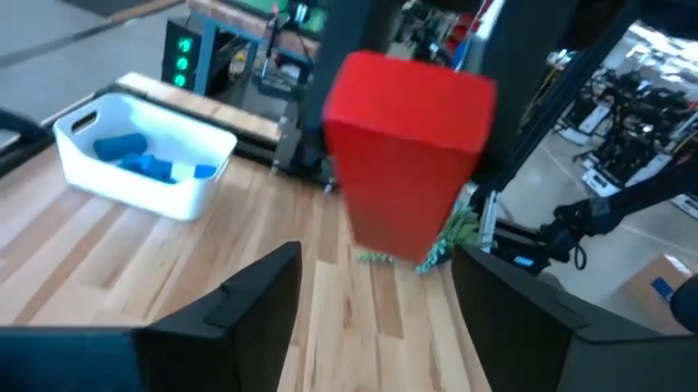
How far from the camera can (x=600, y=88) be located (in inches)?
157.90

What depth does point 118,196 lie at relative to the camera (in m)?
0.471

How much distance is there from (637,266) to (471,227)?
3.157m

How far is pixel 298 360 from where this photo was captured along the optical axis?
1.304ft

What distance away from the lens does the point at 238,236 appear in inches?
20.05

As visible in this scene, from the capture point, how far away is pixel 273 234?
1.772 feet

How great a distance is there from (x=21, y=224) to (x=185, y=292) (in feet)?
0.651

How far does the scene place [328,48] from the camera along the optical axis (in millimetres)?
64

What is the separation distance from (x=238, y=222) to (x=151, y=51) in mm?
3167

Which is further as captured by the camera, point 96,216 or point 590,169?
point 590,169

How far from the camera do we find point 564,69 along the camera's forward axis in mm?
584

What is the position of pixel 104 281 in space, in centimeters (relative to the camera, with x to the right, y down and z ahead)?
(-27.1, 9.0, 38.4)

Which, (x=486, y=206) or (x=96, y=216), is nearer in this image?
(x=96, y=216)

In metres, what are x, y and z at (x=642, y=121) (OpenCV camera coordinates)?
(3.097, -0.829, 3.707)

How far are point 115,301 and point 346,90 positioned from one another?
0.421m

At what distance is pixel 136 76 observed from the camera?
736 millimetres

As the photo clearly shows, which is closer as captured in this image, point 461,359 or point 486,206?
point 461,359

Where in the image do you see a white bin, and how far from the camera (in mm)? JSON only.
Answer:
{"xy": [147, 174], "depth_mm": 479}
